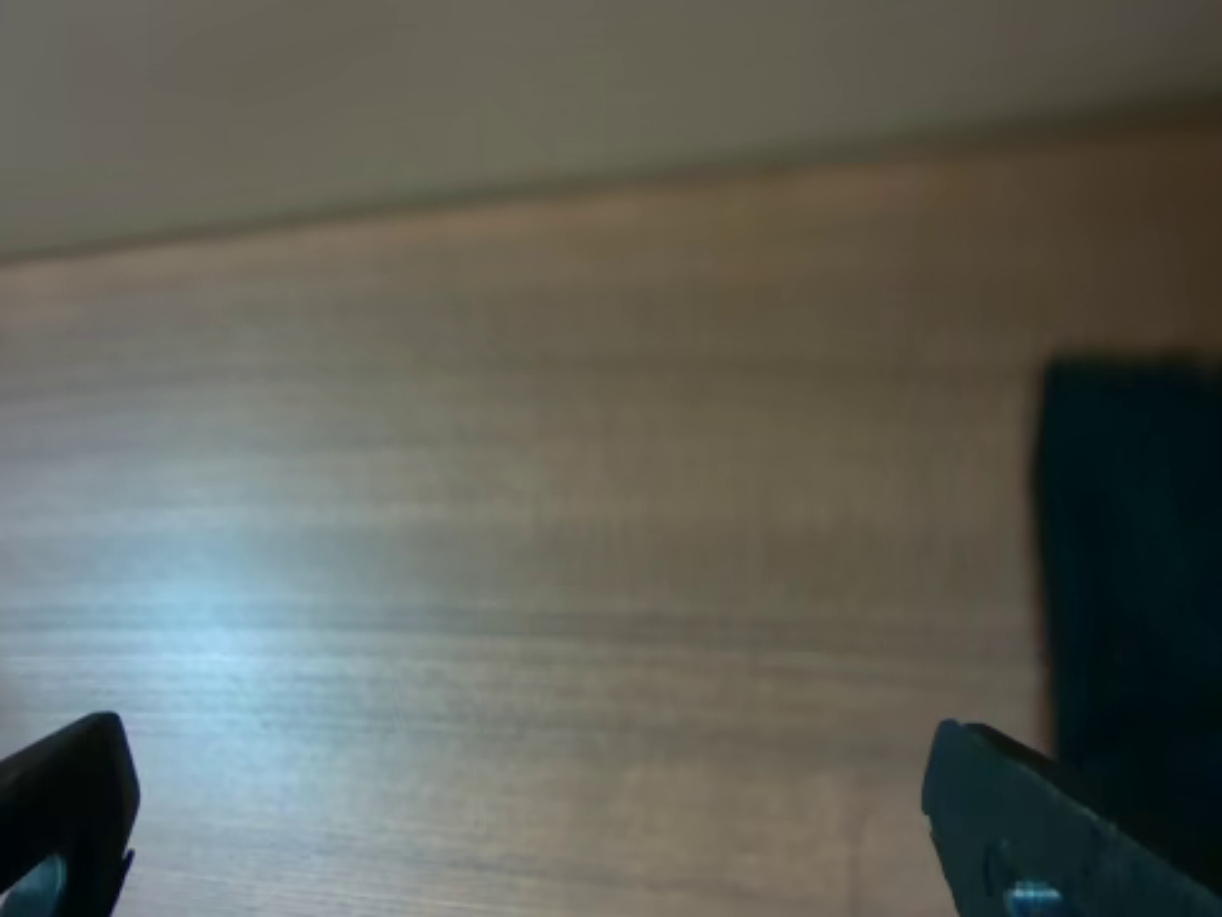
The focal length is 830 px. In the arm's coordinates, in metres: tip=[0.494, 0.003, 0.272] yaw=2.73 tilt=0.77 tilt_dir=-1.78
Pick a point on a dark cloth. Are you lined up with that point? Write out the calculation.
Dark cloth: pixel (1202, 467)
Where the gripper would land if lowered vertically: (670, 739)
Error right in the image ≈ 0.217 m
Error up in the image ≈ 0.105 m
Image right, in the arm's axes = (cos(yaw), sin(yaw)) = (cos(2.73), sin(2.73)) = (-0.916, 0.400)
Image up, in the arm's axes = (-sin(yaw), cos(yaw)) = (-0.400, -0.916)
Move = error right × image right + error up × image up = 0.217 × (-0.916, 0.400) + 0.105 × (-0.400, -0.916) = (-0.241, -0.009) m
New position = tip + move = (0.494, 0.003) + (-0.241, -0.009) = (0.253, -0.006) m
Distance to move = √((-0.241)² + (-0.009)²) = 0.241 m
Lined up (within 0.02 m)? 0.241 ≥ 0.02, so no
